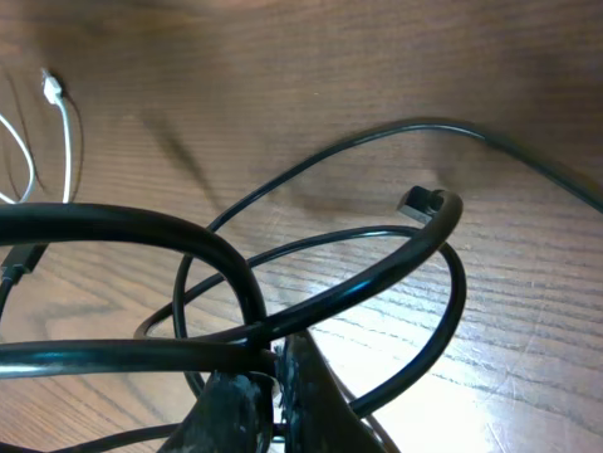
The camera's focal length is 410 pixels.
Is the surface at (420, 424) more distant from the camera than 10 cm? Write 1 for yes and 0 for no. 1
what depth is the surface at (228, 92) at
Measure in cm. Approximately 22 cm
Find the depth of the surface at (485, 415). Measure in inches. Approximately 7 in
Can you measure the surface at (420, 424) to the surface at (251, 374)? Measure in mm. Approximately 139 mm
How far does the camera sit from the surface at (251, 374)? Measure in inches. Approximately 3 in
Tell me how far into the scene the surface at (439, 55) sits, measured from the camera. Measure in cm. Approximately 17 cm
